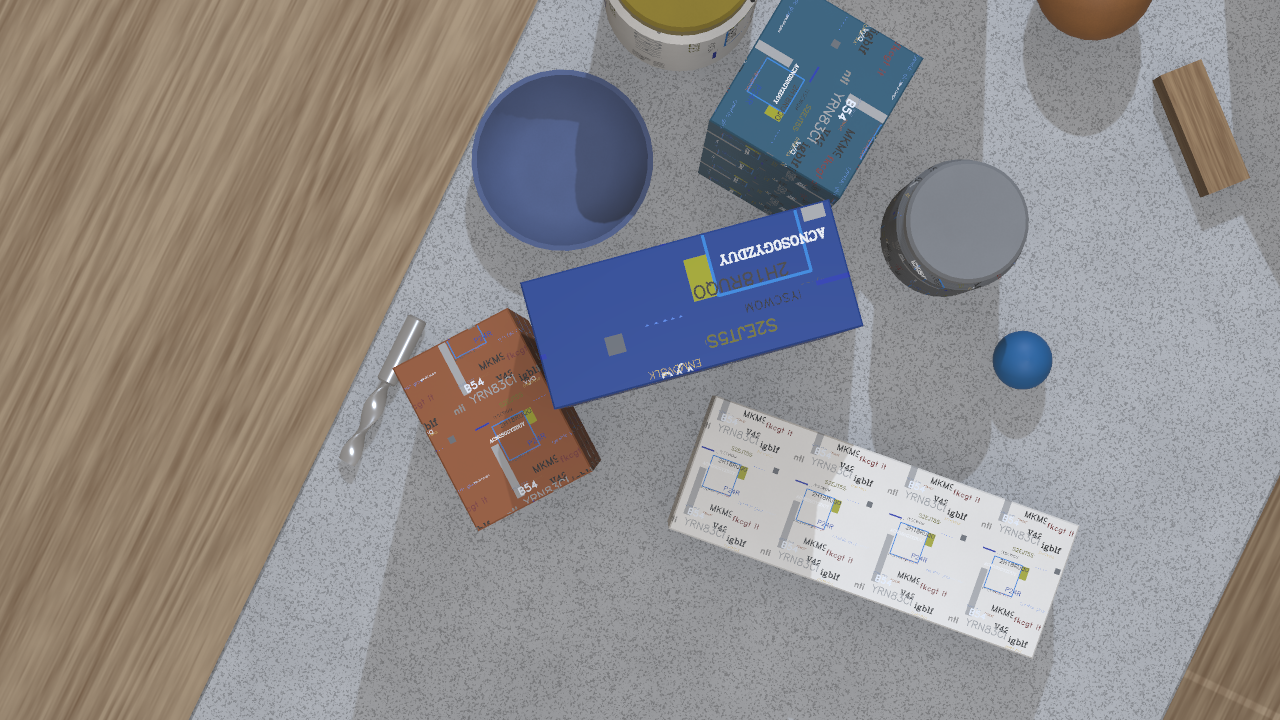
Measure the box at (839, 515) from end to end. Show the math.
True span ≈ 21.0 cm
Opposite edges: (689, 461), (1055, 592)
Span in pixels = √((1055 − 689)² + (592 − 461)²) = 389 px
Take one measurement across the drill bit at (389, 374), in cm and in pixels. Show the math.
True span ≈ 9.2 cm
Opposite edges: (346, 462), (417, 318)
Span in pixels = √((417 − 346)² + (462 − 318)²) = 161 px
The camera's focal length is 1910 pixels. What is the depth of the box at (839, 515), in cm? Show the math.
Distance from the camera = focal length × true span / span in pixels = 1910 × 21.0 / 389 = 103.1 cm
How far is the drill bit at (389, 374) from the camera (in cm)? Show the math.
Distance from the camera = focal length × true span / span in pixels = 1910 × 9.2 / 161 = 109.1 cm
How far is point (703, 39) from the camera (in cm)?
101.5
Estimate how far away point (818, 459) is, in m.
1.034
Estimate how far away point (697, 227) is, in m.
1.104
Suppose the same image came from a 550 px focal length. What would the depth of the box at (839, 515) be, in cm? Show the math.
Distance from the camera = focal length × true span / span in pixels = 550 × 21.0 / 389 = 29.7 cm
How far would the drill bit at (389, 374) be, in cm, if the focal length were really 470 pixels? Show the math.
Distance from the camera = focal length × true span / span in pixels = 470 × 9.2 / 161 = 26.9 cm
